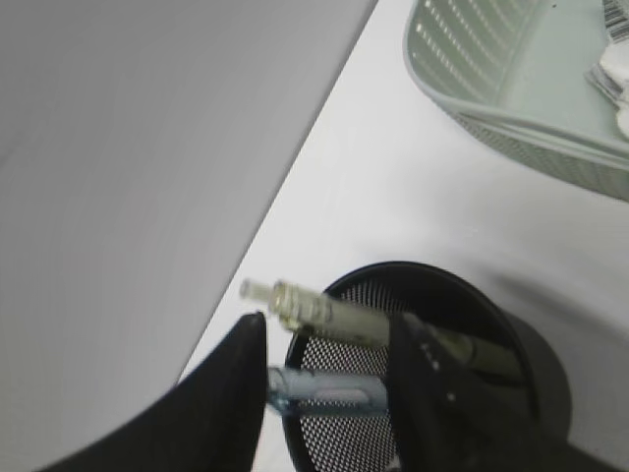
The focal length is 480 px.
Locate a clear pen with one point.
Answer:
(324, 308)

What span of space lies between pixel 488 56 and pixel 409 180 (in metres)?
0.076

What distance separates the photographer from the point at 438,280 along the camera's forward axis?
0.524 ft

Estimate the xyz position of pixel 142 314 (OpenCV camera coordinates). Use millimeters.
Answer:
(-96, 54, 269)

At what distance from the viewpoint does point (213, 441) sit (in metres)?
0.069

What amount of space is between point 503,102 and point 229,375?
0.224 metres

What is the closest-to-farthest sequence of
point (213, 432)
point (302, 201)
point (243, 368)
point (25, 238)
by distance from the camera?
point (213, 432) → point (243, 368) → point (25, 238) → point (302, 201)

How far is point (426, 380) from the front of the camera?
0.086m

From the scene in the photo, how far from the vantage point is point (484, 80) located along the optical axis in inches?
9.66

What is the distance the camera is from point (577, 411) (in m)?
0.207

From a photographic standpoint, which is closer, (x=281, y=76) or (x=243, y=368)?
(x=243, y=368)

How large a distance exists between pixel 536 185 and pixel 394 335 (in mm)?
169

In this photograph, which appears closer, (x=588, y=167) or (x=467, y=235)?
(x=588, y=167)

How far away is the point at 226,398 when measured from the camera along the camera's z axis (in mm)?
80

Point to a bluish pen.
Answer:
(329, 390)

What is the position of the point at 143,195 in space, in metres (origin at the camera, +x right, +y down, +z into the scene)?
(-0.085, -0.011, 0.242)

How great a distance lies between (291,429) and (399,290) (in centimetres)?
5.9

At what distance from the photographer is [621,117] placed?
0.223 meters

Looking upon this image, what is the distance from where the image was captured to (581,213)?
0.746 ft
